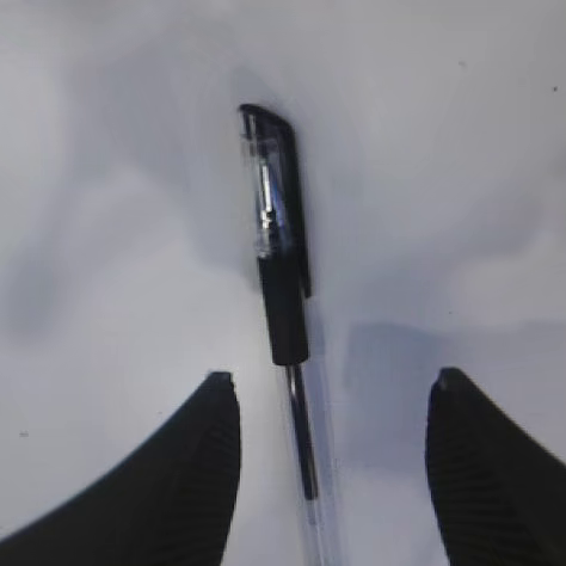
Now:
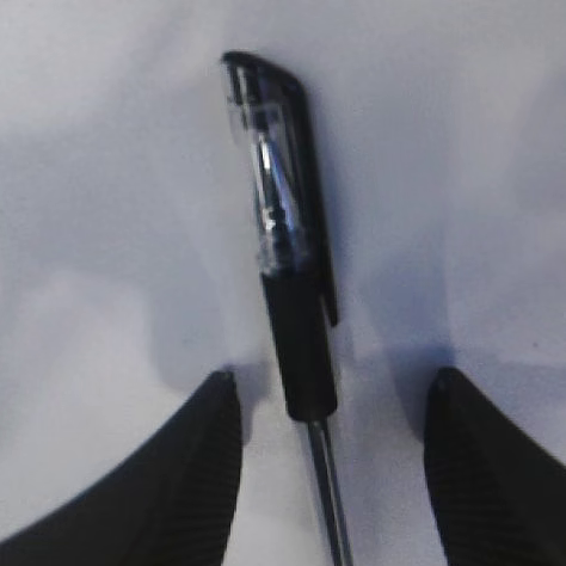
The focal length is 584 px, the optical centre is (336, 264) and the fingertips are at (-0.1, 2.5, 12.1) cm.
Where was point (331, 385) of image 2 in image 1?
[304, 341]
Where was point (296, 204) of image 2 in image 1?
[285, 209]
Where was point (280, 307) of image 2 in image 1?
[270, 281]
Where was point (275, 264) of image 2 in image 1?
[268, 249]
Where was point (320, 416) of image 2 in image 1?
[296, 361]
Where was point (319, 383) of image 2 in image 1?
[296, 338]
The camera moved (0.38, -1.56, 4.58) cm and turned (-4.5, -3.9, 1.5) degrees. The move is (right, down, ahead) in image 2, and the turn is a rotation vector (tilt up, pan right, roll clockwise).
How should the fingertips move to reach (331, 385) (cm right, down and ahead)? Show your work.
Same point in image 1: (304, 341)
Lens distortion: small
With the camera's turn undone = (304, 341) rotated by (4.5, 3.9, -1.5) degrees = (345, 295)
Parallax in y = 295 - 385 = -90 px
Pixels from centre = 295 - 264 = 31 px
Depth = (focal length × move down - pixels from centre × move ahead) / parallax = (584 × (-1.56) - 31 × 4.58) / (-90) = (-911.04 - 141.98) / (-90) = -1053.02 / (-90) = 11.7 cm
Right of the camera = (x - centre x) × depth / focal length = (331 - 336) × 11.7 / 584 = -0.1 cm
Down from the camera = (y - centre y) × depth / focal length = (385 - 264) × 11.7 / 584 = 2.4 cm
Offset = (right, down, depth) - fingertips = (-0.1, 2.4, 11.7) - (-0.1, 2.5, 12.1) = (0.0, -0.1, -0.4) cm
Between the fingers? yes
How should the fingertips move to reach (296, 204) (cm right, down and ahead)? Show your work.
Same point in image 1: (285, 209)
Lens distortion: small
With the camera's turn undone = (285, 209) rotated by (4.5, 3.9, -1.5) degrees = (323, 163)
Parallax in y = 163 - 204 = -41 px
Pixels from centre = 163 - 264 = -101 px
Depth = (focal length × move down - pixels from centre × move ahead) / parallax = (584 × (-1.56) - (-101) × 4.58) / (-41) = (-911.04 - (-462.58)) / (-41) = -448.46 / (-41) = 10.9 cm
Right of the camera = (x - centre x) × depth / focal length = (296 - 336) × 10.9 / 584 = -0.7 cm
Down from the camera = (y - centre y) × depth / focal length = (204 - 264) × 10.9 / 584 = -1.1 cm
Offset = (right, down, depth) - fingertips = (-0.7, -1.1, 10.9) - (-0.1, 2.5, 12.1) = (-0.6, -3.6, -1.2) cm
Between the fingers? no
